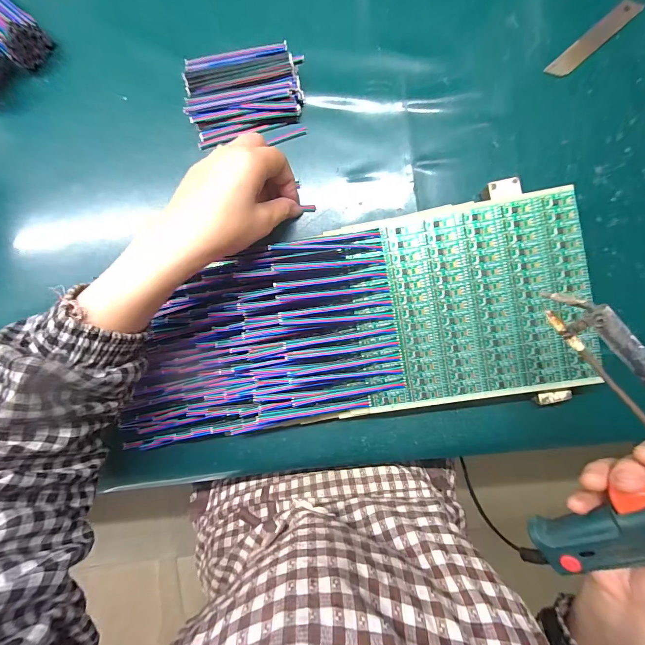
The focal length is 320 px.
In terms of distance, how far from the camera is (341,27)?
0.30 m

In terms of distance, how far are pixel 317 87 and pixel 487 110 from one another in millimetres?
161

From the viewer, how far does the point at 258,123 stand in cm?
30.1

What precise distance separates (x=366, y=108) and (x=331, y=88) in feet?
0.13

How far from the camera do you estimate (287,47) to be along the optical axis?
11.79 inches

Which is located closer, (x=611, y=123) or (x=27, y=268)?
(x=611, y=123)

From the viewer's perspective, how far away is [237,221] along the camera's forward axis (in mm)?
226

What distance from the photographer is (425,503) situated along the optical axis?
284 mm

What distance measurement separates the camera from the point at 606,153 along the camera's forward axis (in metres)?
0.29

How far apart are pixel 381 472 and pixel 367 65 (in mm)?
405

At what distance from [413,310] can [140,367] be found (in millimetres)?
227

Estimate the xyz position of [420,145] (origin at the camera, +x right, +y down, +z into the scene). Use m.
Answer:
(0.093, -0.168, 0.299)

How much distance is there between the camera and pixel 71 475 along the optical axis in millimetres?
219

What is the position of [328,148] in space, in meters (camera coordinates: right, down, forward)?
(0.006, -0.167, 0.303)

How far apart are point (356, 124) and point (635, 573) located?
40.7cm

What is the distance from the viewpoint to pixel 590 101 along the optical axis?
0.29 m

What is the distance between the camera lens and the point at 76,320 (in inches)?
7.78

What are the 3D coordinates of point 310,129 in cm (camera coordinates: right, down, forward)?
(-1.1, -18.5, 30.2)

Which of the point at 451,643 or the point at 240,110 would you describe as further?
the point at 240,110

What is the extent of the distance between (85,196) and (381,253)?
0.29 metres

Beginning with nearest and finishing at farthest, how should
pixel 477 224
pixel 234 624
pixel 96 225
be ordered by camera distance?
1. pixel 234 624
2. pixel 477 224
3. pixel 96 225

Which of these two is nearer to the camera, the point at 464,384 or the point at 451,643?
the point at 451,643

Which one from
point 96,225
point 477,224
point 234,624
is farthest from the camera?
point 96,225
